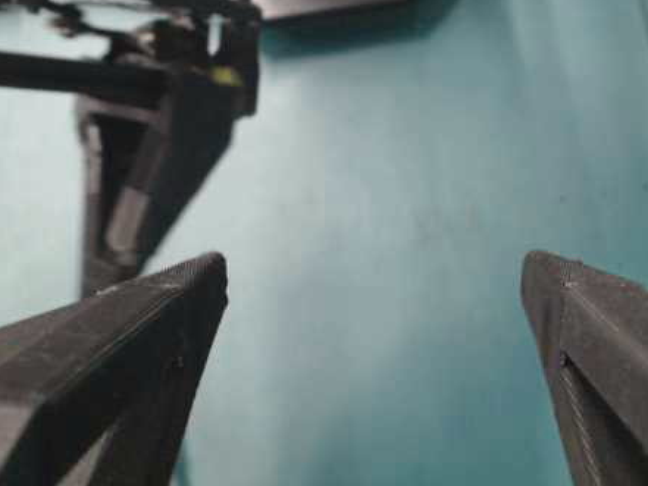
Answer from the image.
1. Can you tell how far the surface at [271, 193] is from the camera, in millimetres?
Close to 476 mm.
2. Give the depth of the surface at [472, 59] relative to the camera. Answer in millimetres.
The depth is 497 mm.
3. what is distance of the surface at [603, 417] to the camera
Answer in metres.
Estimated at 0.127 m.
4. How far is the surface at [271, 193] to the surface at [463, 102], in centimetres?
10.9 cm or so.
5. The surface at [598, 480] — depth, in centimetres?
That's 12.7 cm.
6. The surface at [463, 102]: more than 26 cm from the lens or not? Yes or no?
yes
